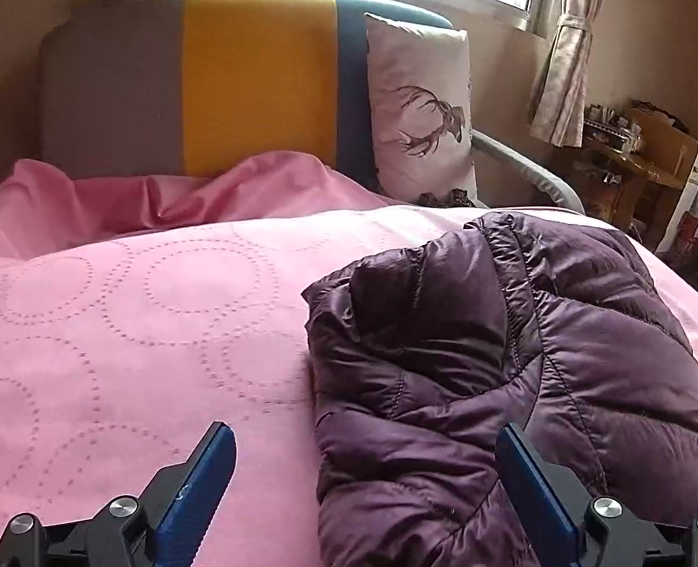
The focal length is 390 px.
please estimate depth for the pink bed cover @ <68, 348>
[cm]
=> approximately 23.4 cm
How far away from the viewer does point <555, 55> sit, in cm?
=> approximately 122.4 cm
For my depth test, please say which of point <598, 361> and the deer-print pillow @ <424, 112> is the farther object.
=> the deer-print pillow @ <424, 112>
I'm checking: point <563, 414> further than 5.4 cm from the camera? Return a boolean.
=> true
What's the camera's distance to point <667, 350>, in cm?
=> approximately 13.7 cm
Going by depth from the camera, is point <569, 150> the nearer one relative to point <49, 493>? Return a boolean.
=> false
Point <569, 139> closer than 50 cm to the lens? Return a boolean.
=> false
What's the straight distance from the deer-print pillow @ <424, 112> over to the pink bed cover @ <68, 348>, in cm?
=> approximately 87.8 cm
